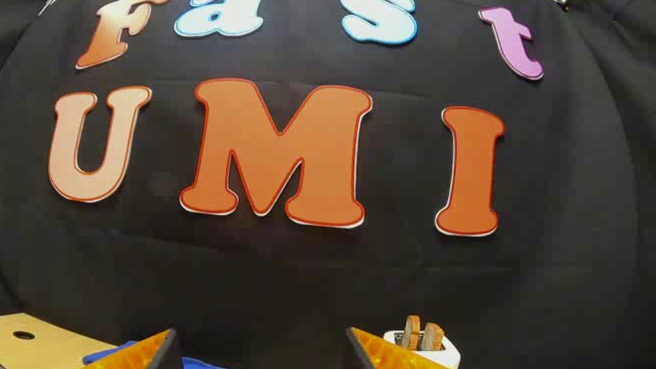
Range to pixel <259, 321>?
The camera is 577 mm from pixel <259, 321>.
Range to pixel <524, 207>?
The camera is 590 mm from pixel <524, 207>.
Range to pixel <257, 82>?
The camera is 618 mm from pixel <257, 82>.
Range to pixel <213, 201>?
The camera is 586 mm from pixel <213, 201>.
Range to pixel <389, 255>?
The camera is 598 mm from pixel <389, 255>.
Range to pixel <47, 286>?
The camera is 524 mm from pixel <47, 286>.
